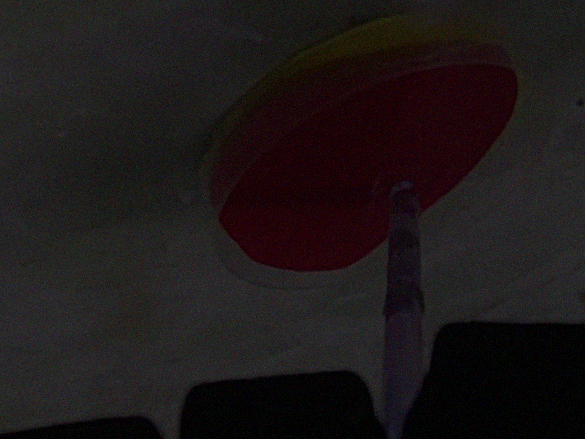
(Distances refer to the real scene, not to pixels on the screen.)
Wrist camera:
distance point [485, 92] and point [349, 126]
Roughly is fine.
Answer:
0.04 metres
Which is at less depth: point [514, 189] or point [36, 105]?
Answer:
Point [36, 105]
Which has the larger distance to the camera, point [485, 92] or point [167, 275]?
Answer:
Point [167, 275]
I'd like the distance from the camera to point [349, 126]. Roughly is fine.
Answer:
0.17 metres
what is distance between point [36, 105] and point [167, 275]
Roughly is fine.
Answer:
0.08 metres
